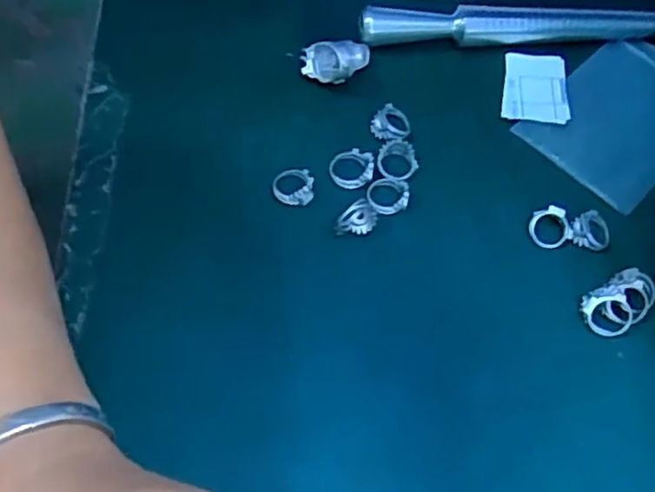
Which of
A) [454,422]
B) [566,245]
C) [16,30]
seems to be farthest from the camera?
[16,30]

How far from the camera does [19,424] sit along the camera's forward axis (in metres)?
0.192

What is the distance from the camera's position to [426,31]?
0.406 meters

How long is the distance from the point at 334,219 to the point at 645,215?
167 millimetres

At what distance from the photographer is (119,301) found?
0.321 meters

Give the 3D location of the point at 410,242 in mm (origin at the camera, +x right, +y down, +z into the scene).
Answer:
(43, -2, 350)

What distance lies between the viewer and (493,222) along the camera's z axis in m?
0.360

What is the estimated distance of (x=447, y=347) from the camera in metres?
0.323

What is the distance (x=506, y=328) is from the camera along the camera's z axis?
13.03 inches

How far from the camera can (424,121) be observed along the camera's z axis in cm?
38.2

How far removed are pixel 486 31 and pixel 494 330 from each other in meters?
0.185

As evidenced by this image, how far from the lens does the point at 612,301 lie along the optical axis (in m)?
0.334

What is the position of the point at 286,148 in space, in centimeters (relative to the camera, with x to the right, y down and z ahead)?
(-2.2, -5.3, 36.5)

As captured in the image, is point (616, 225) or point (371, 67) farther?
point (371, 67)

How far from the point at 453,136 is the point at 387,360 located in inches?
5.42

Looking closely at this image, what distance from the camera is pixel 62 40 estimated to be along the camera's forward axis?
1.277 meters

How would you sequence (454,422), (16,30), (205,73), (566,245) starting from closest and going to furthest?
(454,422), (566,245), (205,73), (16,30)

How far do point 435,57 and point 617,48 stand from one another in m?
0.114

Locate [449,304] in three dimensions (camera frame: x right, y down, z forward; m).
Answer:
(0.060, 0.029, 0.334)

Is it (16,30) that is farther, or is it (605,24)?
(16,30)

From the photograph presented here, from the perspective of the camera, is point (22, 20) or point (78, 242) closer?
point (78, 242)

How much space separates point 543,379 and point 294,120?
0.188 m

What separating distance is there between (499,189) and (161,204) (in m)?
0.181
